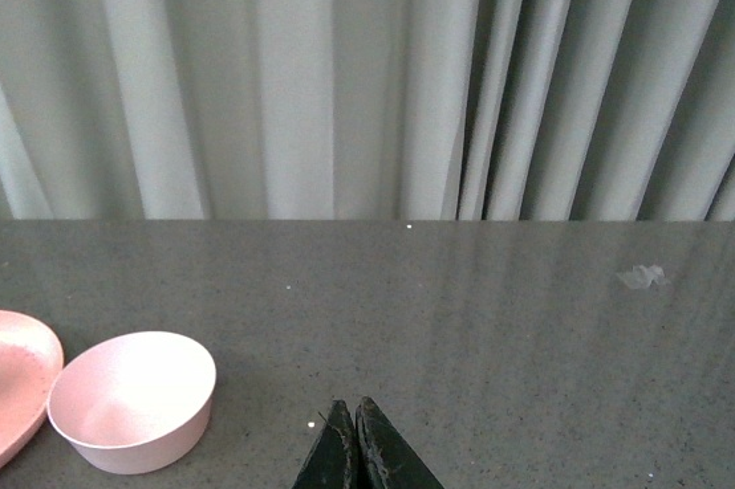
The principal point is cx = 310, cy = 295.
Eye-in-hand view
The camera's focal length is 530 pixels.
<question>Determine the vector, in millimeters, from the camera's origin to the small whitish scrap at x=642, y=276, with components along x right, y down, z forward.</question>
<answer>377, -22, 595</answer>
